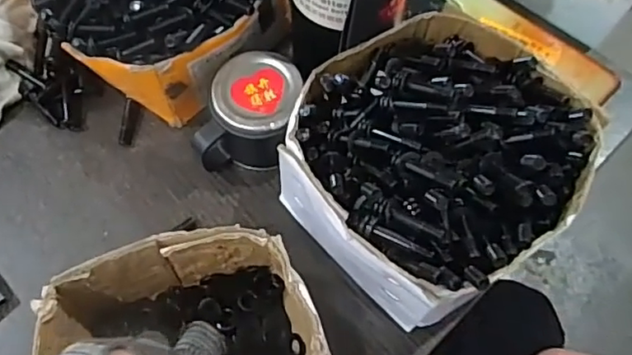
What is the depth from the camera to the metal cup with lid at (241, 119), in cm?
38.4
